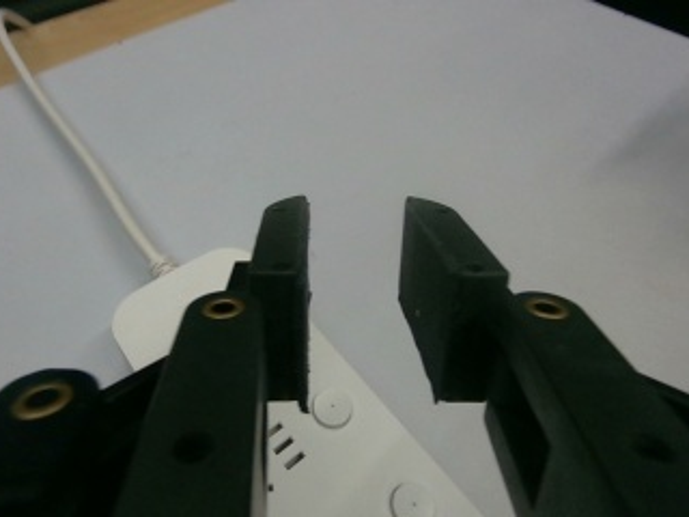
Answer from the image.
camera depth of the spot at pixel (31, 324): 0.208 m
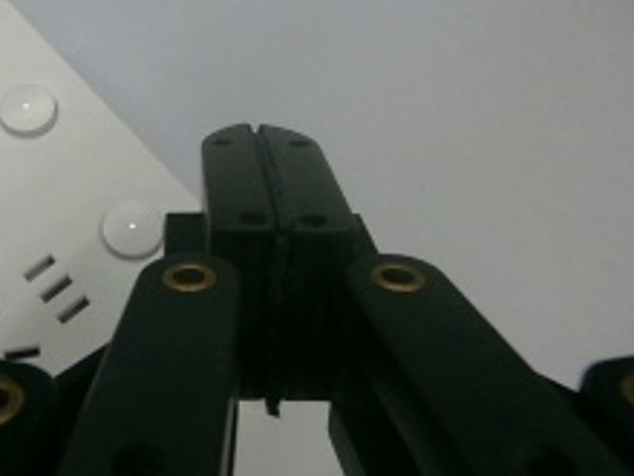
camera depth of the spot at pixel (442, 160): 0.207 m
